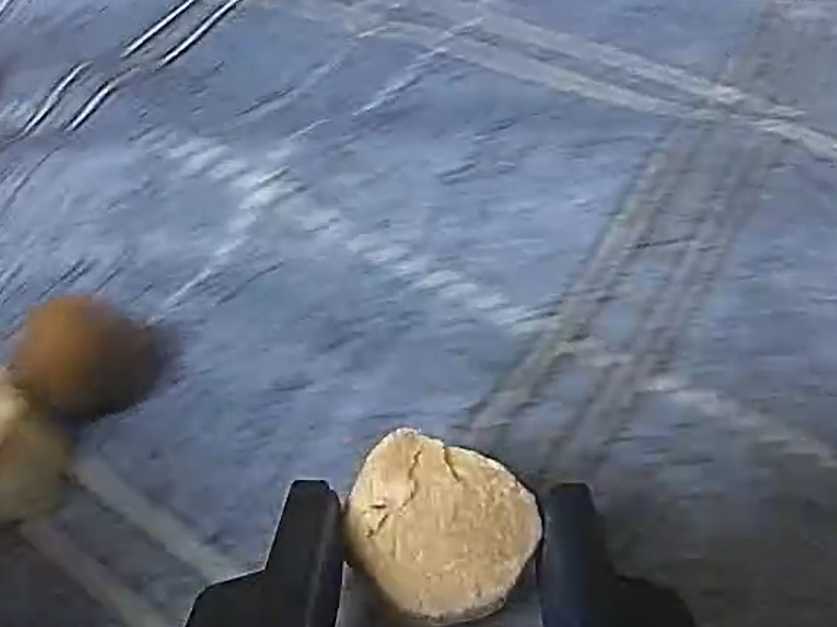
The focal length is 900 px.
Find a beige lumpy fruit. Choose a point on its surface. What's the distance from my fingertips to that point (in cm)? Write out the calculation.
Where the fingertips would meet: pixel (441, 546), depth ≈ 12.9 cm
Beige lumpy fruit: pixel (441, 543), depth ≈ 11.3 cm
Ahead = object depth − fingertip depth = 11.3 − 12.9 = -1.6 cm
Right of the fingertips ≈ 0.0 cm
Down from the fingertips ≈ -0.5 cm
Distance = √(ahead² + right² + down²) = √((-1.6)² + 0.0² + (-0.5)²) = 1.7 cm
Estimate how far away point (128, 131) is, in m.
0.212
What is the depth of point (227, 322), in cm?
17.2
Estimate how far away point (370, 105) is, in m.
0.209
